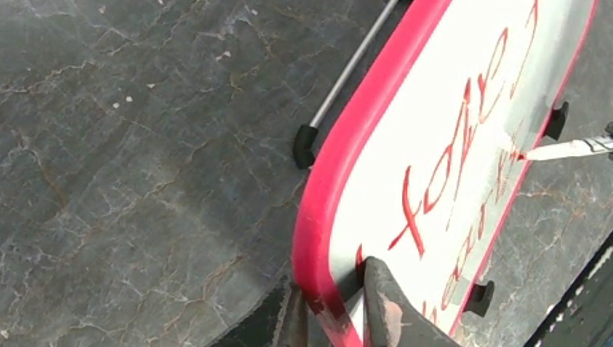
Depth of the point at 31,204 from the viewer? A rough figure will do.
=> ~27cm
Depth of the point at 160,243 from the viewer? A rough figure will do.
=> ~29cm
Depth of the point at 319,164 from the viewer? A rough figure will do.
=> ~11cm
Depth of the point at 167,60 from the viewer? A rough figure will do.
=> ~31cm
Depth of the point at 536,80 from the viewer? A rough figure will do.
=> ~29cm
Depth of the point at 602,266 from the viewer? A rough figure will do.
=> ~48cm
